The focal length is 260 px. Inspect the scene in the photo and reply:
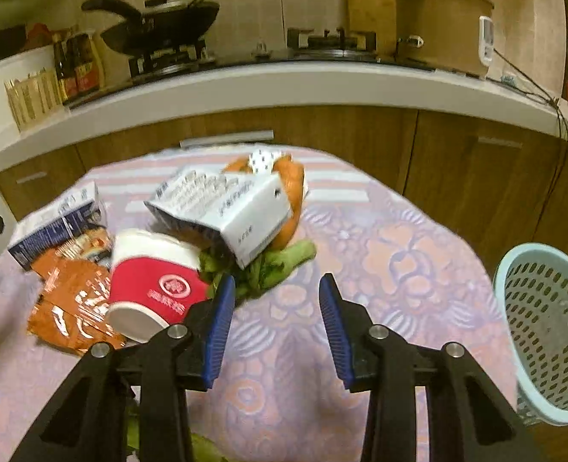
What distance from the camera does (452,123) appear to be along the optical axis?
1.134ft

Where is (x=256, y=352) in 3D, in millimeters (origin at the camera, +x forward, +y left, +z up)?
(153, 17, -77)

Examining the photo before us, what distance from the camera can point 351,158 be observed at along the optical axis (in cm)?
39.8

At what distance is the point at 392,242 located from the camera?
0.215 metres

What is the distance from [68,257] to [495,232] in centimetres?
81.4

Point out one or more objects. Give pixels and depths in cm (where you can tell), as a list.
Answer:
- basket (554, 335)
- white carton (220, 210): 15.3 cm
- blue box (53, 227): 19.5 cm
- tipped red cup (156, 287): 14.2 cm
- table (408, 248): 20.9 cm

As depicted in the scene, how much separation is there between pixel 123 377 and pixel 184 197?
0.507 ft

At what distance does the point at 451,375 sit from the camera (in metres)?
0.055

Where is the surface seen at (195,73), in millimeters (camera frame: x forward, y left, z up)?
(355, 143, 255)

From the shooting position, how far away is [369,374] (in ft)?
0.210

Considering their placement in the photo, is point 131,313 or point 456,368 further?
point 131,313

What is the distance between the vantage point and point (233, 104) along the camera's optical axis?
1.057ft

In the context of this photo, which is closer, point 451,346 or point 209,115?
point 451,346

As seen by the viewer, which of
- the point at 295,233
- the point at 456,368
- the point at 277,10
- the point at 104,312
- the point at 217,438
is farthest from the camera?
the point at 277,10

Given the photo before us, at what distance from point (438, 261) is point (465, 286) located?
33 mm

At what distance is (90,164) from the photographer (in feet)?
1.244

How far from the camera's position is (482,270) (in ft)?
0.624

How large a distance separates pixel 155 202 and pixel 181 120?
0.650 ft
